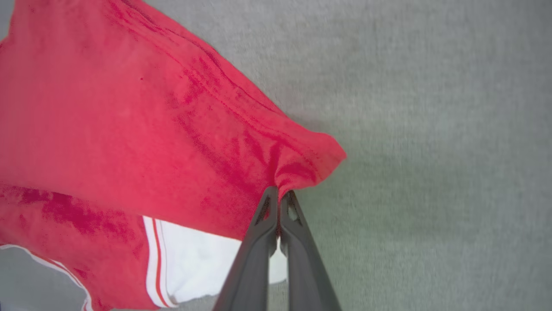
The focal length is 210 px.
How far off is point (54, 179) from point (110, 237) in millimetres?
72

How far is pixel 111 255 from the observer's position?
0.174 m

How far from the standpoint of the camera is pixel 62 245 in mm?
181

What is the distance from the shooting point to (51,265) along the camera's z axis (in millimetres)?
198

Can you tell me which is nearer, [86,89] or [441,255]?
[441,255]

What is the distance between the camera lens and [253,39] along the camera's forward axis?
159 mm

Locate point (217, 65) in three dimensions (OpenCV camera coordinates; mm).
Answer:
(-43, -78, 155)

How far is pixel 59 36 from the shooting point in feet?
0.587

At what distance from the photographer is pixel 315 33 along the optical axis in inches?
5.93

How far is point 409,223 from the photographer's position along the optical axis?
141mm

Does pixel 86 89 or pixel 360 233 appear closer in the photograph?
pixel 360 233

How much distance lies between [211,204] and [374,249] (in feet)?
0.388

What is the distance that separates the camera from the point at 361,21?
145mm

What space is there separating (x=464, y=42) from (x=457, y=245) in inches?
5.26

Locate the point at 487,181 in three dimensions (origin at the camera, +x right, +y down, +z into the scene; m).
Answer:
(0.135, 0.006, 0.131)

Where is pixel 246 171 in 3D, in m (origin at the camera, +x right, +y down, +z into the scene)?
(-0.021, 0.000, 0.148)

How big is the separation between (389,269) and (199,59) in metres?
0.200

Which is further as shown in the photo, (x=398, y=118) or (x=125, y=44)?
(x=125, y=44)

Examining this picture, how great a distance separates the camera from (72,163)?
0.566 ft

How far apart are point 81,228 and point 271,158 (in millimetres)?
179

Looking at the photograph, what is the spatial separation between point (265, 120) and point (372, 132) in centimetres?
7.2
